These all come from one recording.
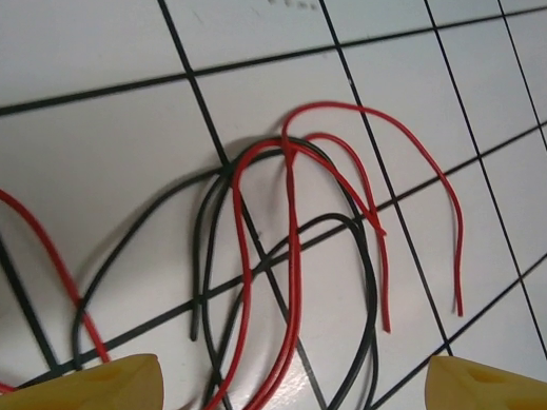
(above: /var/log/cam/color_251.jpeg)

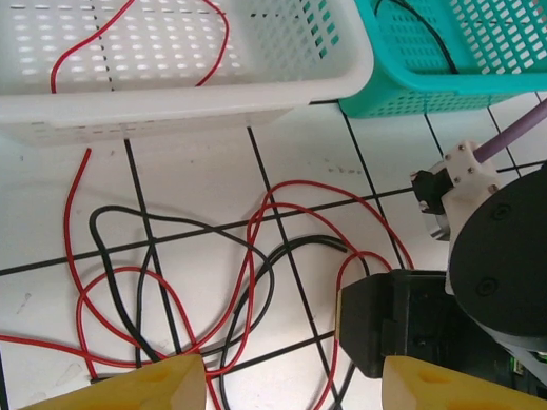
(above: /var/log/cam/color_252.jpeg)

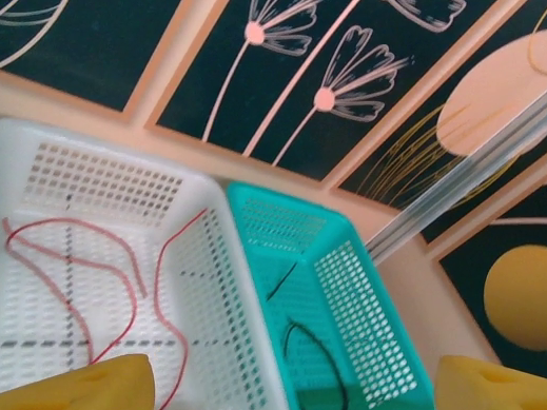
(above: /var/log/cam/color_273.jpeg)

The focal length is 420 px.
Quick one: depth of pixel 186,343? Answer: The distance from the camera to pixel 186,343 is 478 millimeters.
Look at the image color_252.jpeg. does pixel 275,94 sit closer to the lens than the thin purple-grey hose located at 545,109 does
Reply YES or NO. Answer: NO.
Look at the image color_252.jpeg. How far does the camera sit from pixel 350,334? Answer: The distance between the lens and pixel 350,334 is 246 millimeters.
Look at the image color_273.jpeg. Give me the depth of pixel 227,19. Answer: Pixel 227,19 lies at roughly 468 millimeters from the camera.
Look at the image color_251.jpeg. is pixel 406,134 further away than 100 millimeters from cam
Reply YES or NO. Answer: YES.
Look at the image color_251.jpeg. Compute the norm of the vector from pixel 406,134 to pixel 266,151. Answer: The actual distance between pixel 406,134 and pixel 266,151 is close to 107 millimeters.
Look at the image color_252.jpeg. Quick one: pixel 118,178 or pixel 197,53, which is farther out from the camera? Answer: Of pixel 197,53 and pixel 118,178, the camera is farther from pixel 197,53.
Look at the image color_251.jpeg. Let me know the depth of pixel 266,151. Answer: The image puts pixel 266,151 at a depth of 218 millimeters.
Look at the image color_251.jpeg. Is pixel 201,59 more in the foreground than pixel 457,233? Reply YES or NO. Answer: YES.
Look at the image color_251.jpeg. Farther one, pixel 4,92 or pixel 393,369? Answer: Comparing pixel 393,369 and pixel 4,92, the more distant object is pixel 393,369.
